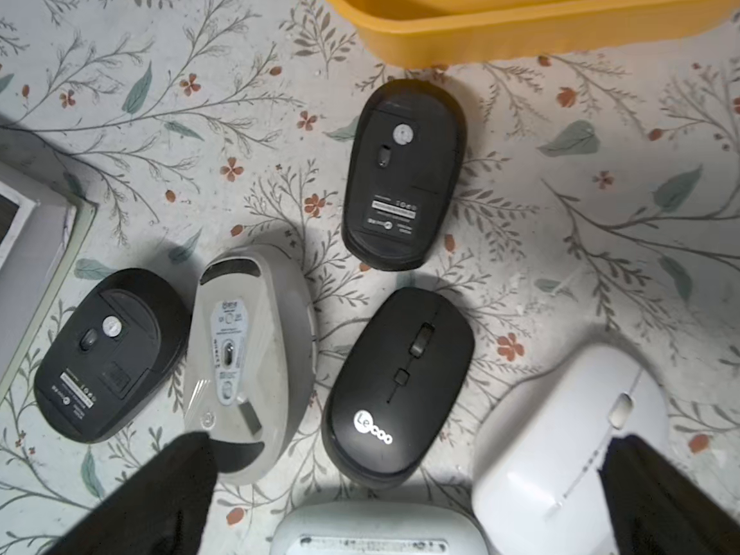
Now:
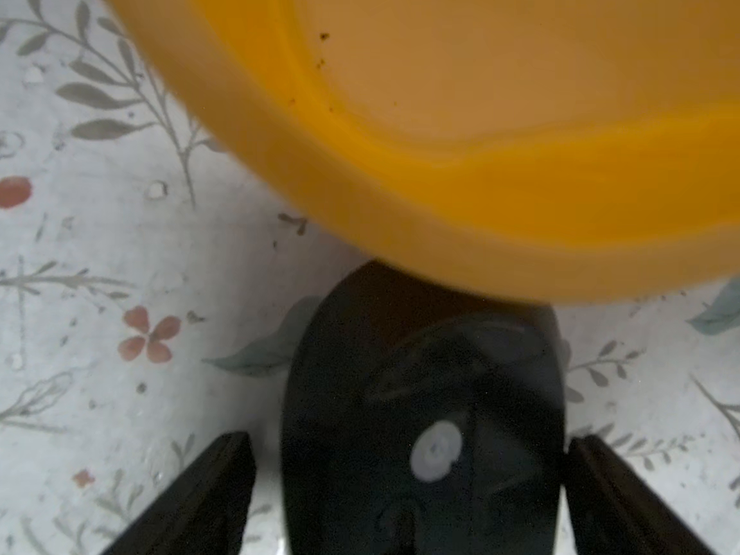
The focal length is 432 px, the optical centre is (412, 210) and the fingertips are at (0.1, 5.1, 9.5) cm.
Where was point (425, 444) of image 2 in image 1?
[399, 129]
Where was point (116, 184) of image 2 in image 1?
[305, 70]
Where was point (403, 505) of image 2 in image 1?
[388, 148]
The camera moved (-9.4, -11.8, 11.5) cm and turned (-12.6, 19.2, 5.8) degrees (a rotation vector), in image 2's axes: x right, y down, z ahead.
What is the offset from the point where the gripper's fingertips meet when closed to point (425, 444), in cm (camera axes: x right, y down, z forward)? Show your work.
In image 1: (399, 129)
Lens distortion: small
With the camera's turn undone = (399, 129) rotated by (12.6, -19.2, -5.8) degrees = (225, 23)
Disparity in y = 23 - 444 = -421 px
Pixels from centre = 23 - 210 = -187 px
Depth = (focal length * move down - pixels from centre * move ahead) / disparity = (432 * (-11.8) - (-187) * 11.5) / (-421) = (-5097.6 - (-2150.5)) / (-421) = -2947.1 / (-421) = 7.0 cm
Right of the camera ~ 0.2 cm
Down from the camera ~ 3.5 cm
Offset = (right, down, depth) - fingertips = (0.2, 3.5, 7.0) - (0.1, 5.1, 9.5) = (0.1, -1.6, -2.5) cm
Is that point where the fingertips would close? no
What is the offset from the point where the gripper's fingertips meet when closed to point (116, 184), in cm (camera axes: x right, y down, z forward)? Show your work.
In image 1: (305, 70)
Lens distortion: small, but non-square pixels can throw off triangulation
Depth by eye ~ 9.2 cm
Right of the camera = (x - centre x) * depth / focal length = (116 - 412) * 9.2 / 432 = -6.3 cm
Down from the camera = (y - centre y) * depth / focal length = (184 - 210) * 9.2 / 432 = -0.6 cm
Offset = (right, down, depth) - fingertips = (-6.3, -0.6, 9.2) - (0.1, 5.1, 9.5) = (-6.4, -5.7, -0.3) cm
Is that point where the fingertips would close? no
